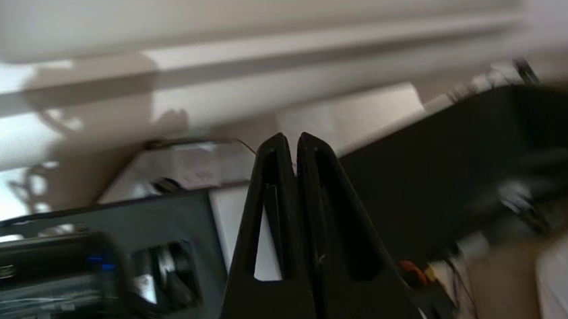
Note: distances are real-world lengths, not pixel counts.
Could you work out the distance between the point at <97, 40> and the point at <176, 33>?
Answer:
about 2.9 inches
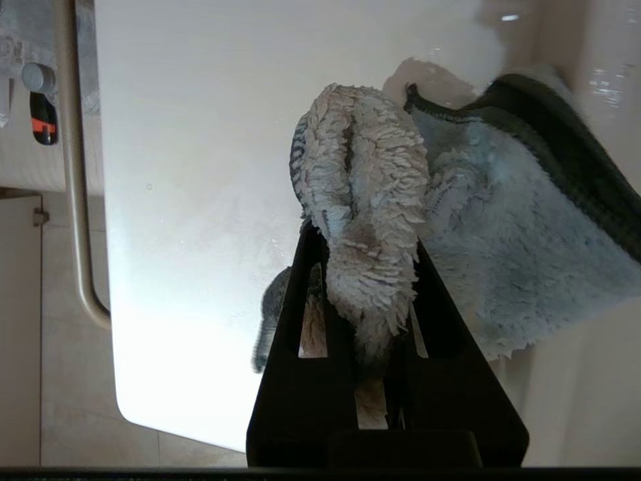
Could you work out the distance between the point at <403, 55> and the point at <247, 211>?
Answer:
about 4.4 inches
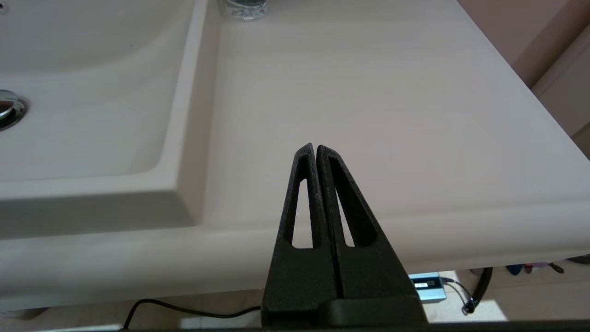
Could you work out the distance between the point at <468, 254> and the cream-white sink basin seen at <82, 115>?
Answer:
about 18.0 inches
